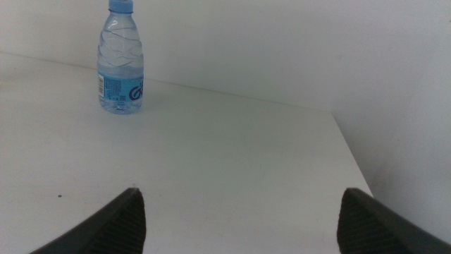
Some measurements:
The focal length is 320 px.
(1) In the wrist view, how should the gripper be shifted to sit in line with the bottle seen at (120, 53)? Use inches. Tell me briefly.
Solution: I'd say 6.2 inches to the left and 0.4 inches up.
(2) Compute the distance along the gripper's forward axis from the finger tips to the bottle seen at (120, 53). Use inches. Tell me briefly.
Solution: 14.4 inches forward.
(3) From the wrist camera, does the blue label seen at (118, 89) show up left or right of the gripper? Tell me briefly.
Solution: That's left.
(4) How far ahead, along the approach direction, is the blue label seen at (118, 89) from the gripper fingers? Use inches. Tell me briefly.
Solution: Roughly 14.6 inches ahead of the tips.
